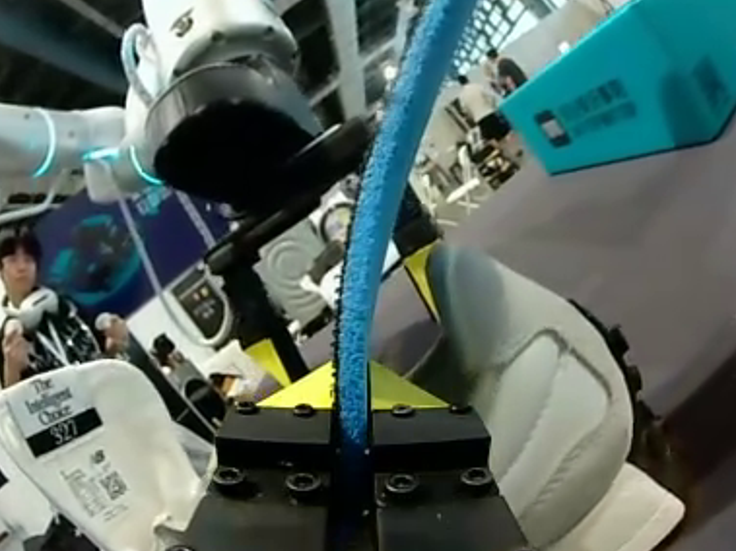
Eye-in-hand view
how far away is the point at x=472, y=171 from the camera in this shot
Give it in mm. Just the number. 4445
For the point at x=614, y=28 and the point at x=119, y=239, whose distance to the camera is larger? point at x=119, y=239
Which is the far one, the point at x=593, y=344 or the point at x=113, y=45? point at x=113, y=45
